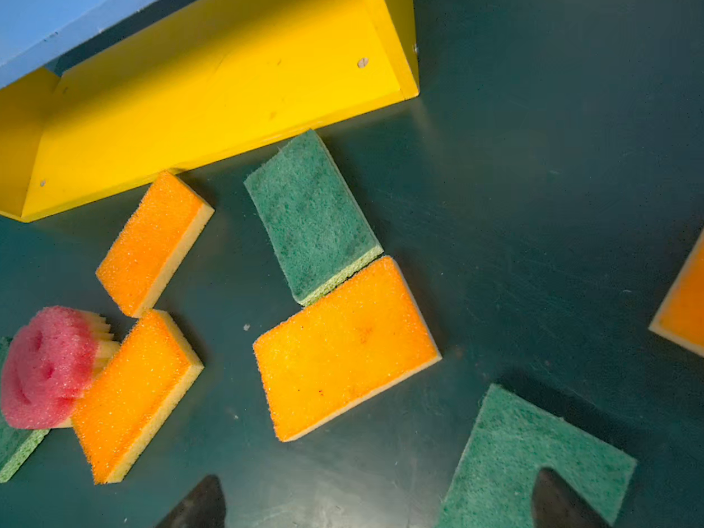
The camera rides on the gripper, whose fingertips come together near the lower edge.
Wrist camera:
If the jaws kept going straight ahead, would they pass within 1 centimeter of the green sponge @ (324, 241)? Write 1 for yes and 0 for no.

0

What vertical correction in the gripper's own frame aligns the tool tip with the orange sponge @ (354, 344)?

down: 5.7 centimeters

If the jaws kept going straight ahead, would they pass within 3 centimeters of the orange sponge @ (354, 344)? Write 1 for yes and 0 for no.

0

